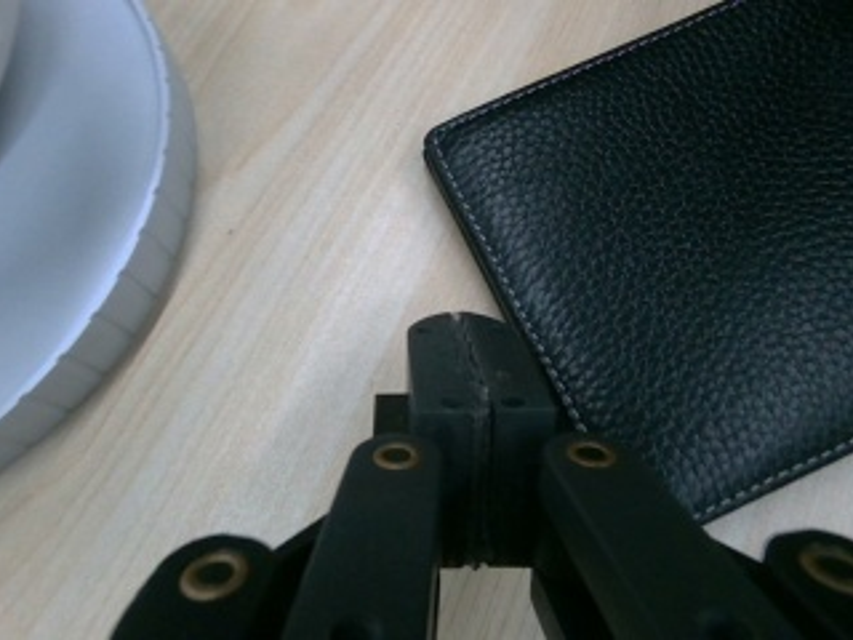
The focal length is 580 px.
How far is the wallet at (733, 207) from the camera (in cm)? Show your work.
True size ≈ 10.2 cm
Edge pixels: (653, 37), (849, 451)
Size in pixels = √((849 - 653)² + (451 - 37)²) = 458 px
Distance from the camera = focal length · true size / size in pixels = 580 · 10.2 / 458 = 12.9 cm
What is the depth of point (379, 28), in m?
0.160
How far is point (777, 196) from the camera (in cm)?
12.5
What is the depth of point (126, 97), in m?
0.137
